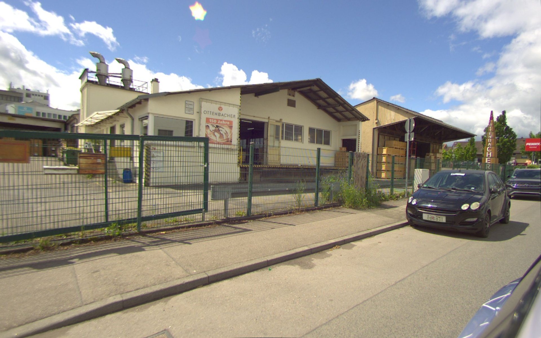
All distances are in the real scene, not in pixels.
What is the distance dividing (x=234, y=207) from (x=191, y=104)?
7439mm

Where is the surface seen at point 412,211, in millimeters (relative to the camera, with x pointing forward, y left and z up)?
(6986, -3623, -1112)

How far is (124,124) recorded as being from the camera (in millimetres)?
15023

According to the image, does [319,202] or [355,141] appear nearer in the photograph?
[319,202]

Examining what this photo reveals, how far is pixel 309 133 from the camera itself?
71.5ft

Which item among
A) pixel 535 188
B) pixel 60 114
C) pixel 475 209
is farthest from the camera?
pixel 60 114

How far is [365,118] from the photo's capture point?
22928mm

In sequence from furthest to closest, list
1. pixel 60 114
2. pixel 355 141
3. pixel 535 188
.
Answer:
pixel 60 114 → pixel 355 141 → pixel 535 188

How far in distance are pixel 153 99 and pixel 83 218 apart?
8.09 meters

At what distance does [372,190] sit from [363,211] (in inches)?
98.9

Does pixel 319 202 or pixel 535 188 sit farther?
pixel 535 188

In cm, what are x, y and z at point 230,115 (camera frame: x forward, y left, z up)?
(1452, 189, 251)

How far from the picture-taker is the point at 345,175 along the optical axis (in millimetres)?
9659

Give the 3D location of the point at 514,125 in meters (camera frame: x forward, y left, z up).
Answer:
(37.95, -33.54, 5.24)

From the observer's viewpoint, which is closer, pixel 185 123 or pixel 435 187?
pixel 435 187

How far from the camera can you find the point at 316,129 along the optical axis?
26.3 metres

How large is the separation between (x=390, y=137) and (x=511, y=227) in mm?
22033

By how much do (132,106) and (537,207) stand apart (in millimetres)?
17516

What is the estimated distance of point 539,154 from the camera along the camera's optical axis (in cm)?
4953

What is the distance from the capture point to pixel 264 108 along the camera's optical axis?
18.9 meters

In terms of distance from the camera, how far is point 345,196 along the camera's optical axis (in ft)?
30.2

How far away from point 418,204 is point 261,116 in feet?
43.6

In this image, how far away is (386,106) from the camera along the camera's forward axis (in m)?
25.6
